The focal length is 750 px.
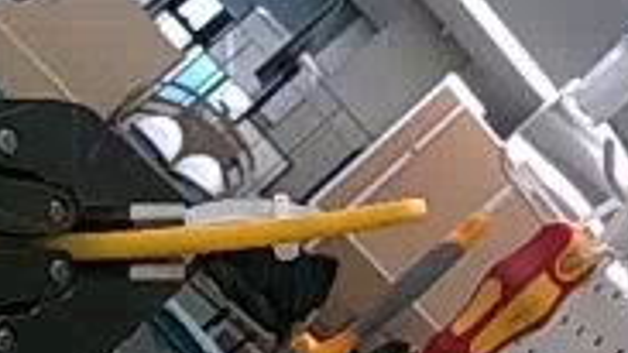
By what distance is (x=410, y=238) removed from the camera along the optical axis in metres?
3.535

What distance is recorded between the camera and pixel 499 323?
11.02 inches

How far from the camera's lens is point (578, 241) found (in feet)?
0.898

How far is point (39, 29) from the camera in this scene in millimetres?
3435

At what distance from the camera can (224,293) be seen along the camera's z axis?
9.804ft

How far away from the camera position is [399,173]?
356.9 cm

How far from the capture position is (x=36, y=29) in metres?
3.433

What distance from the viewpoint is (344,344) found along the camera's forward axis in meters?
0.462
